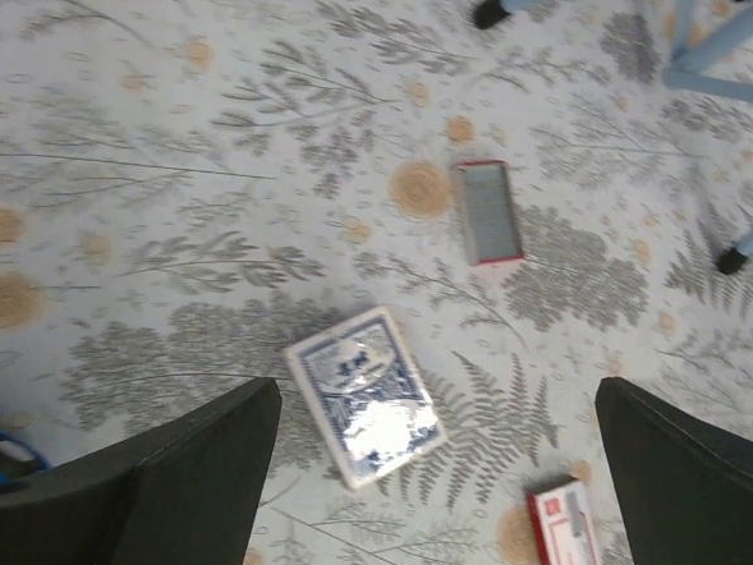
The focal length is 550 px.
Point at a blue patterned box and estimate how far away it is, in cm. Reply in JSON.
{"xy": [353, 367], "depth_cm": 31.7}
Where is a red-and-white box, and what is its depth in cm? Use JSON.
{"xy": [560, 510], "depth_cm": 35.3}
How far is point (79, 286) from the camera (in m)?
0.29
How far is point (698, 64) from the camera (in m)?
0.40
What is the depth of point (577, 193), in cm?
40.8
